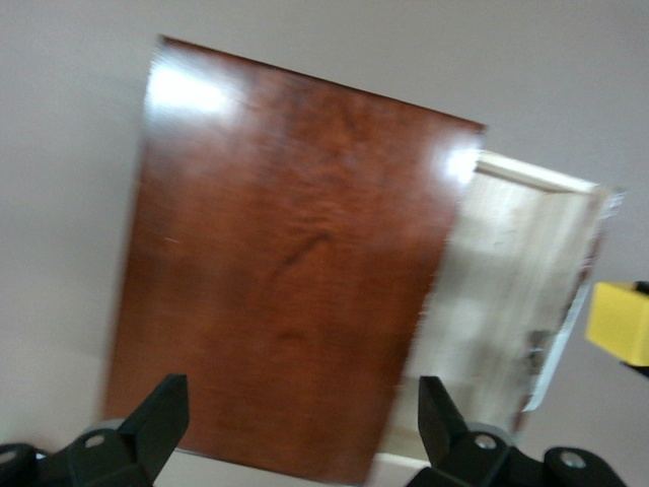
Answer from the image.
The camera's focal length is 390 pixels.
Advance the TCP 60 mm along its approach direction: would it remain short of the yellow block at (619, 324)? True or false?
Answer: True.
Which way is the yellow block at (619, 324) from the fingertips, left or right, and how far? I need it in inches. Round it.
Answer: 8 in to the right.
